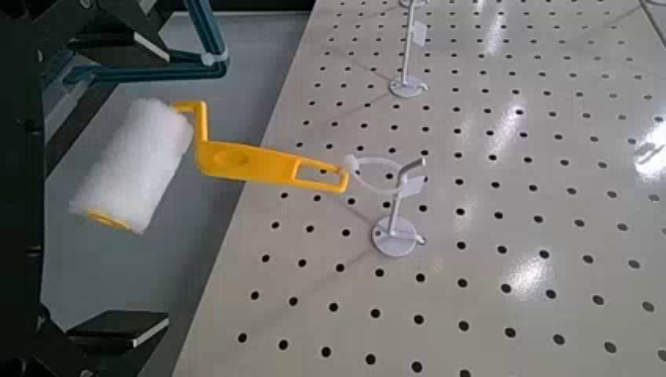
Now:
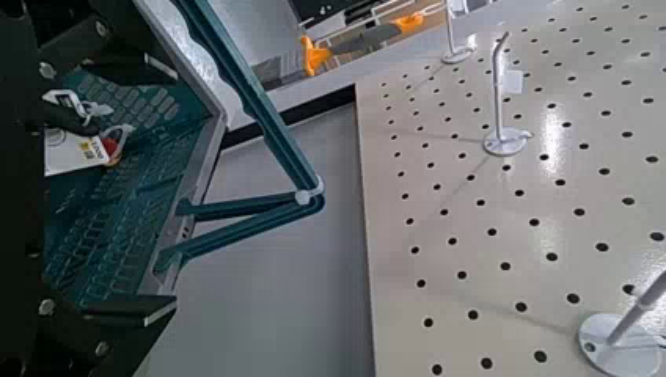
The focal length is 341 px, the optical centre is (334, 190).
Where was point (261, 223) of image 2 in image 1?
[168, 72]
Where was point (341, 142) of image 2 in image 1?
[286, 44]
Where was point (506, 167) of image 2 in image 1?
[396, 106]
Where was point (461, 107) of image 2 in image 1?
[391, 47]
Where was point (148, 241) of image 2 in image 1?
[65, 55]
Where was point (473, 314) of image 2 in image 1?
[317, 198]
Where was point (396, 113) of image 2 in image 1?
[339, 34]
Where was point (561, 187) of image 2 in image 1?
[424, 132]
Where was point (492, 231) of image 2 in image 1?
[360, 148]
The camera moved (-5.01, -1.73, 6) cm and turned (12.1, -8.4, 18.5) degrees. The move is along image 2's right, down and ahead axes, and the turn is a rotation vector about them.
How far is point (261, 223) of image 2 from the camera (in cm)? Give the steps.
Same point in image 1: (168, 72)
Lens distortion: small
With the camera's turn undone = (168, 72) rotated by (-12.1, 8.4, -18.5) degrees = (215, 197)
Shift in x = 215 − 261 = -46 px
Pixels from centre = 215 − 334 = -119 px
Depth = (focal length × move right − pixels from centre × move ahead) ÷ shift = (341 × (-5.01) − (-119) × 6) ÷ (-46) = (-1708.41 − (-714)) ÷ (-46) = -994.41 ÷ (-46) = 21.6 cm
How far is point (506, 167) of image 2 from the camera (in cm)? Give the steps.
Same point in image 1: (396, 106)
Lens distortion: small
With the camera's turn undone = (396, 106) rotated by (-12.1, 8.4, -18.5) degrees = (427, 154)
Shift in x = 427 − 506 = -79 px
Pixels from centre = 427 − 334 = 93 px
Depth = (focal length × move right − pixels from centre × move ahead) ÷ shift = (341 × (-5.01) − 93 × 6) ÷ (-79) = (-1708.41 − 558) ÷ (-79) = -2266.41 ÷ (-79) = 28.7 cm
